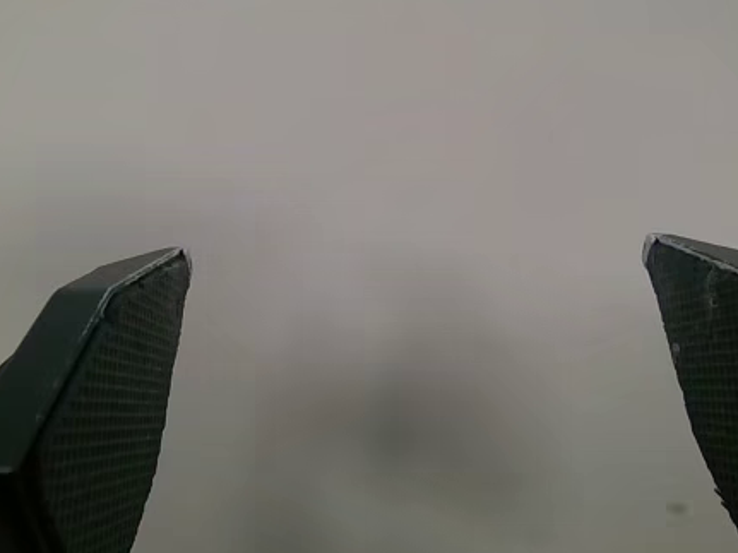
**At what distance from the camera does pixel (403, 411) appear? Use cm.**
12.4 centimeters.

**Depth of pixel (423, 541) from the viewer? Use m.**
0.112 meters.

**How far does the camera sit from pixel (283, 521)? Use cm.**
11.3 centimeters.

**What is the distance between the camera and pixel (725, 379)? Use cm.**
8.2 centimeters.

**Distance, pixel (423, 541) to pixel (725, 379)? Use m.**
0.054 meters.

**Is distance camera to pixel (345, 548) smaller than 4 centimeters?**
No.

